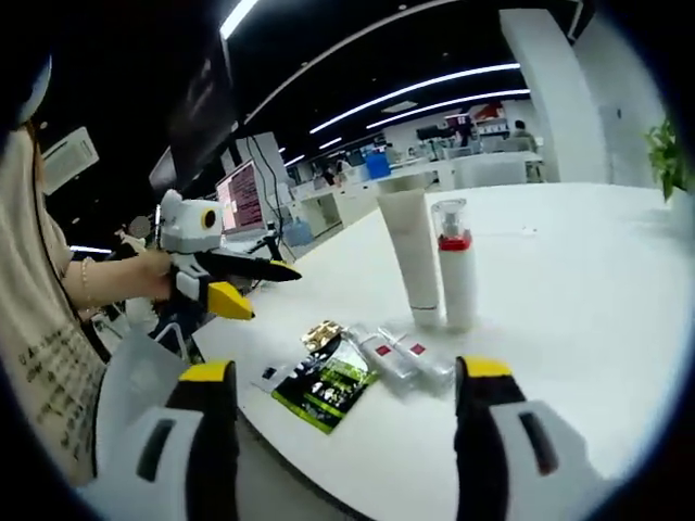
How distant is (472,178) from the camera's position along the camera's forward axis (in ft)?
3.400

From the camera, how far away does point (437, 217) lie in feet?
0.761

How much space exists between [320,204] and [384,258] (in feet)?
12.076

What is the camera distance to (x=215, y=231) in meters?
0.259

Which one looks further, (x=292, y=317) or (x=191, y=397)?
(x=292, y=317)

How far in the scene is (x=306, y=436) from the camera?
189 millimetres

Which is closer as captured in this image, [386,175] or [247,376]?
[247,376]

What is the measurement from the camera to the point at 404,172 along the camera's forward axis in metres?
2.696

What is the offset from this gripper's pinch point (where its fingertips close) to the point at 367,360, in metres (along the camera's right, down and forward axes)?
(0.018, 0.075, 0.144)

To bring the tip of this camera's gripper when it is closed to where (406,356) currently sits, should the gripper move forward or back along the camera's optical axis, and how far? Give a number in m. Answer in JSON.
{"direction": "forward", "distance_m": 0.100}

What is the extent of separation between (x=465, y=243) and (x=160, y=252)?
0.355 meters

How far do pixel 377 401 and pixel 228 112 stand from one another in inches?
25.23

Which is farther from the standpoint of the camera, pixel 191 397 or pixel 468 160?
pixel 468 160

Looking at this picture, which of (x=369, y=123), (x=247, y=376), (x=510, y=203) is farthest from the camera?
(x=369, y=123)

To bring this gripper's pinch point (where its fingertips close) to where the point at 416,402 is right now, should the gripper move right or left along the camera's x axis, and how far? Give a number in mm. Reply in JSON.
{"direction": "right", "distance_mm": 63}

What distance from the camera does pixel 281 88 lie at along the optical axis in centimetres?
262.6

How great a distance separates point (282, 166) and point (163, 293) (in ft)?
16.319

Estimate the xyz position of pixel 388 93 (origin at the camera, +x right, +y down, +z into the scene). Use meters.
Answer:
(0.891, -3.428, 3.742)

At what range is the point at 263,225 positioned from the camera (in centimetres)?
64.1

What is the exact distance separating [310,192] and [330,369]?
12.528 ft

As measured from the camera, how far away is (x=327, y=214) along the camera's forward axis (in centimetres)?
414.2

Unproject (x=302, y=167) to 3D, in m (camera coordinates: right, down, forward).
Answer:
(-1.061, -2.285, 5.281)

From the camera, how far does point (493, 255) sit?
0.386 m

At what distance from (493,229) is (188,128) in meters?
0.999

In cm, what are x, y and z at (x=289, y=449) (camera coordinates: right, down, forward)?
(-6.0, 20.5, 17.5)

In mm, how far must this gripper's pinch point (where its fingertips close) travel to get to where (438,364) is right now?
122

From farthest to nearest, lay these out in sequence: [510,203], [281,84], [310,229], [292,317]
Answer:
1. [310,229]
2. [281,84]
3. [510,203]
4. [292,317]
